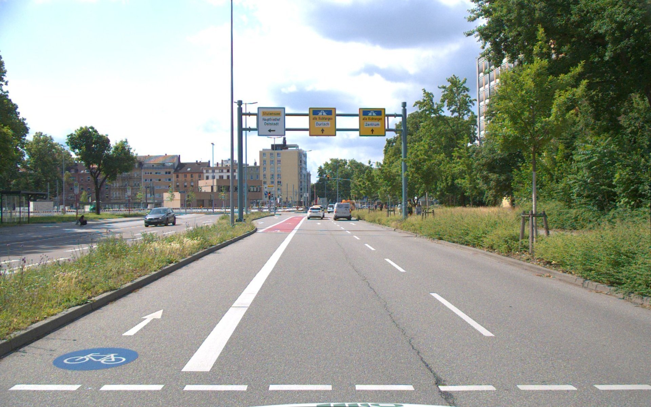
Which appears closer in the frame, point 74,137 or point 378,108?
point 378,108

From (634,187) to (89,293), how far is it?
1945cm

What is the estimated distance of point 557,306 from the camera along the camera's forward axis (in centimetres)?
822

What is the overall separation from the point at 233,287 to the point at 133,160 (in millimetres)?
68575

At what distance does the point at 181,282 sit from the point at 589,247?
25.3ft

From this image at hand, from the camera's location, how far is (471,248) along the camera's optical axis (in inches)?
696

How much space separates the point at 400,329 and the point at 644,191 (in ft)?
55.1

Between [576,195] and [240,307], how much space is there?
69.8ft

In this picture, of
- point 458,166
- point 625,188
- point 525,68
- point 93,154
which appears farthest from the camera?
point 93,154

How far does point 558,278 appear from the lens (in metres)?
11.3

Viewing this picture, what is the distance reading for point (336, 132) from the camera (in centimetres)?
3547

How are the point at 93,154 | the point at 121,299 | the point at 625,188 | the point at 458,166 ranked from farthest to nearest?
the point at 93,154
the point at 458,166
the point at 625,188
the point at 121,299

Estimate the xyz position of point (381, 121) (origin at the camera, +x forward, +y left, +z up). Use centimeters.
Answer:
(3578, -332, 492)

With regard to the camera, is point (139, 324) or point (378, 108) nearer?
point (139, 324)

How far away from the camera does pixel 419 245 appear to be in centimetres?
2057

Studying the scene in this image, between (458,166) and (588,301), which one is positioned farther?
(458,166)

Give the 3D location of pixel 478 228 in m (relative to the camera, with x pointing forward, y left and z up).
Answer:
(18.31, -4.95, -0.90)

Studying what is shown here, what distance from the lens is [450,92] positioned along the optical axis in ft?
212

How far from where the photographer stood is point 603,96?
27185 mm

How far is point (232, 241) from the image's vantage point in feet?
67.2

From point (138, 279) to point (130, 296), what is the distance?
3.57 ft

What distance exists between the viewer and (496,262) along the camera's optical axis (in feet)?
47.3

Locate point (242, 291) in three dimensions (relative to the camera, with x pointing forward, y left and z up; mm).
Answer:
(9272, 1495, -1468)
